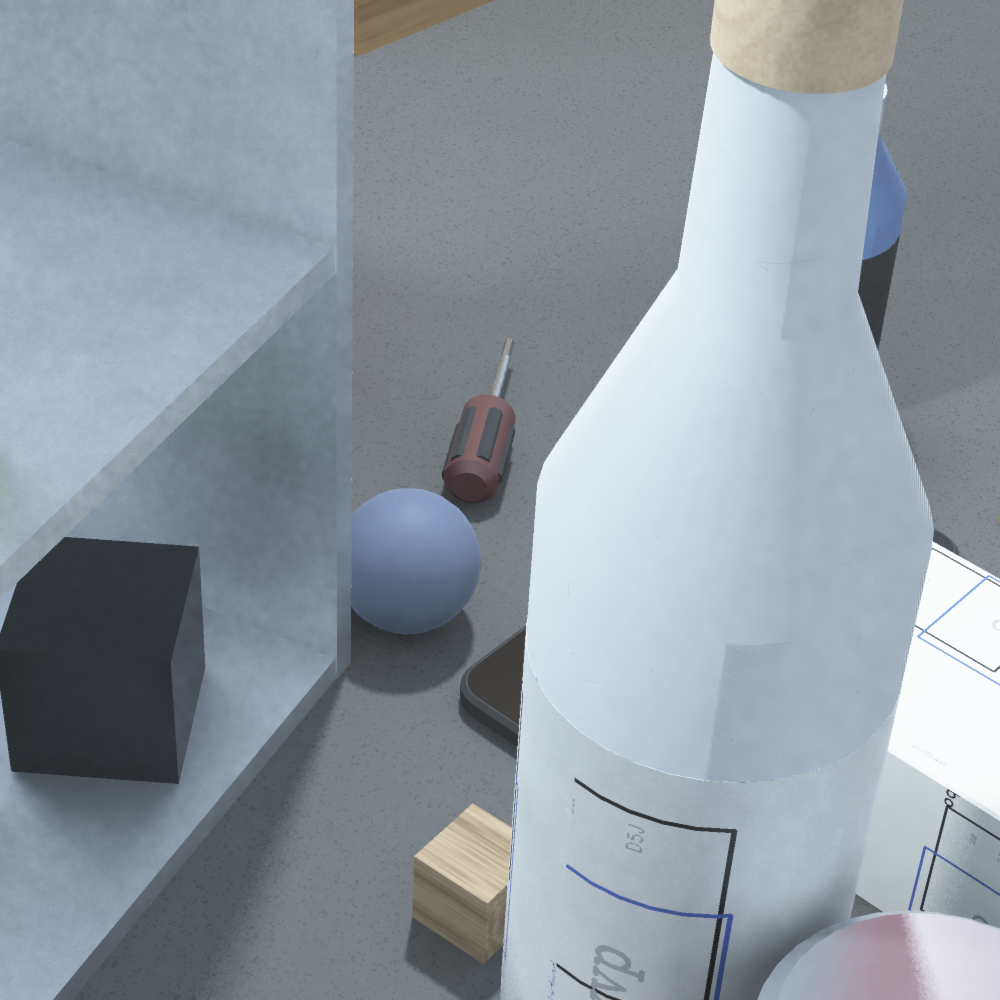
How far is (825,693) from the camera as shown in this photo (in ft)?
1.36

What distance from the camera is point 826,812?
44.0 centimetres

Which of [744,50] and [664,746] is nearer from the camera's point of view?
[744,50]

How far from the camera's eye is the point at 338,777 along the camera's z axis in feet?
2.05

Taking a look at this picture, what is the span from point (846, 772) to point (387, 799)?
8.27 inches

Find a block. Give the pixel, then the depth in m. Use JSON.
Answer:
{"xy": [104, 661], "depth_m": 0.581}

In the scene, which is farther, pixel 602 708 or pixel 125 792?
pixel 125 792

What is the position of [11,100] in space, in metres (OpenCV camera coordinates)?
(-0.126, -0.103, 0.582)

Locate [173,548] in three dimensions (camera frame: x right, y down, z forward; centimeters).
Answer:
(-8.9, 1.3, 61.4)

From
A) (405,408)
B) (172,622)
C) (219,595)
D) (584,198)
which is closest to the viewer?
(172,622)

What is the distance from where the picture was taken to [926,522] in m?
0.42

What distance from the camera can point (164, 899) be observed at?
1.932ft

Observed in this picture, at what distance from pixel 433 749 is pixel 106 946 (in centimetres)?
11.2

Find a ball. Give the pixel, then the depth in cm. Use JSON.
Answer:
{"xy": [412, 561], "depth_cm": 64.2}

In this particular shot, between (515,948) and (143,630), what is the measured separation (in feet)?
0.48

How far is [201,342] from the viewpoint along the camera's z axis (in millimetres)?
526

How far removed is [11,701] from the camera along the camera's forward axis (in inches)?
23.33

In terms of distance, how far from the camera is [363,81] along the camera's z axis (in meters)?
0.92

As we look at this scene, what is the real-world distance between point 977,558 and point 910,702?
143 mm
